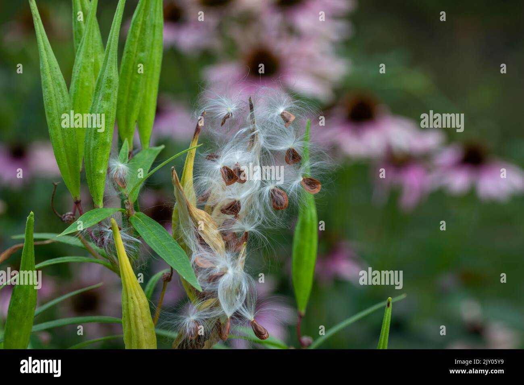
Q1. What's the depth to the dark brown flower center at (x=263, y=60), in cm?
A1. 77 cm

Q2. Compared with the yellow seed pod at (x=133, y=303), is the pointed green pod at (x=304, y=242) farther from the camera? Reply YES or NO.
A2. YES

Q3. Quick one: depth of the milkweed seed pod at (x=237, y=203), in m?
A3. 0.35 m

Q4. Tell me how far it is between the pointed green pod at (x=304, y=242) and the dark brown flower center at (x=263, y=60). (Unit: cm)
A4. 40 cm

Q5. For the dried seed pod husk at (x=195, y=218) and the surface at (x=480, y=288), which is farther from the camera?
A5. The surface at (x=480, y=288)

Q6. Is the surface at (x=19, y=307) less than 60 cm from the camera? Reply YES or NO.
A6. YES

